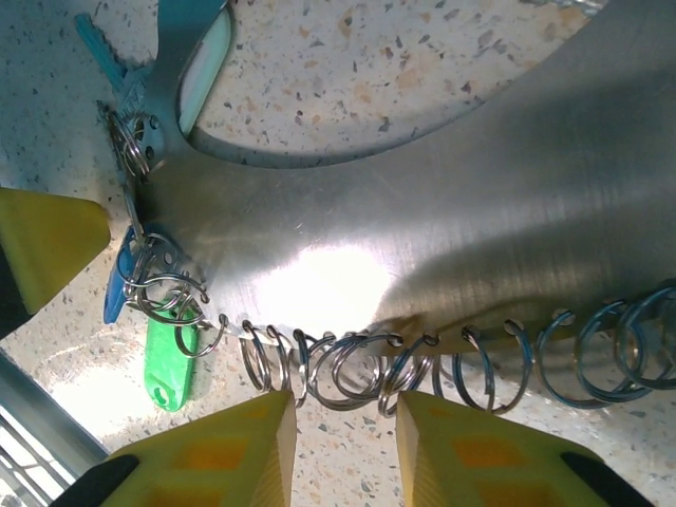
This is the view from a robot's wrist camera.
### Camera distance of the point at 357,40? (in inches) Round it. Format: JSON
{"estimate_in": 4}

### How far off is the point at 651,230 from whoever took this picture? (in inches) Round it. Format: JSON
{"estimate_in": 3}

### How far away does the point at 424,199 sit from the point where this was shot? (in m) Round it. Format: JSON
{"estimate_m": 0.10}

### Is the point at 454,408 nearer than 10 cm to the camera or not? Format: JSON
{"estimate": true}

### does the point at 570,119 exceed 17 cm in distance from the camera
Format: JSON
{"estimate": false}

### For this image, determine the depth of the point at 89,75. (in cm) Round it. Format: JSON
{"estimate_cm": 14}

